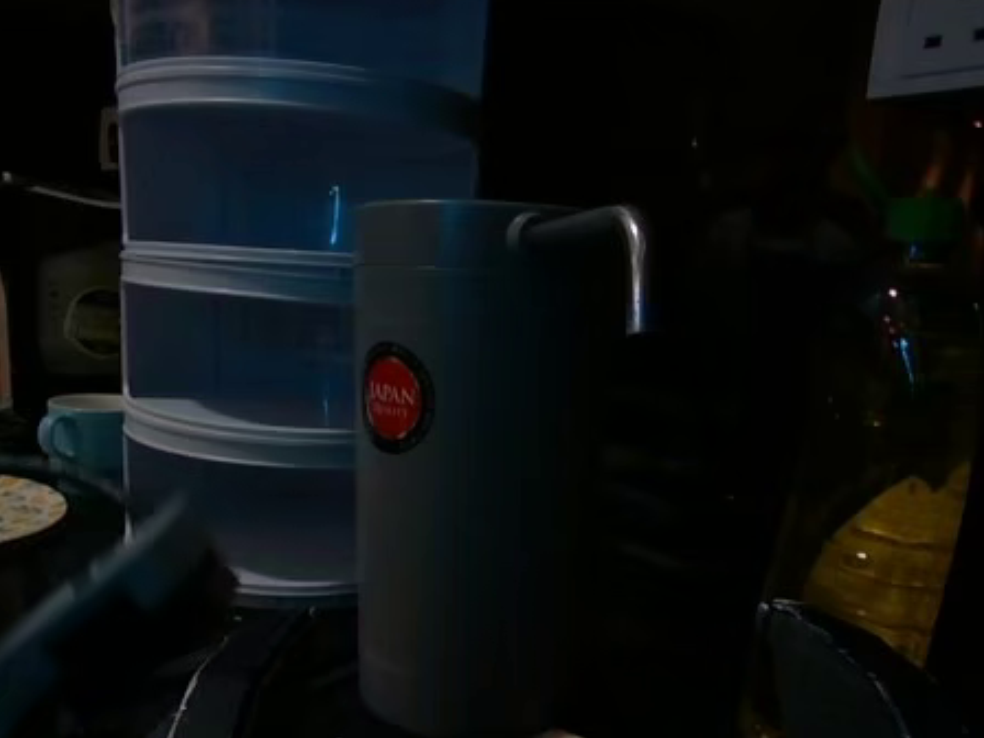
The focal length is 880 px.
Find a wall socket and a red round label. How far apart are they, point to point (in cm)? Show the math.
Wall socket: at (941, 36), depth ≈ 39.0 cm
Red round label: at (394, 403), depth ≈ 38.5 cm
Offset in the image plane ≈ 29.1 cm
Depth offset = 39.0 − 38.5 = 0.5 cm
Straight-line distance = √(offset in the image plane² + depth offset²) = √(29.1² + 0.5²) = 29.1 cm
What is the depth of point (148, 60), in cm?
48.9
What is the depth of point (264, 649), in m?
0.091
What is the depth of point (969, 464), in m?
0.361
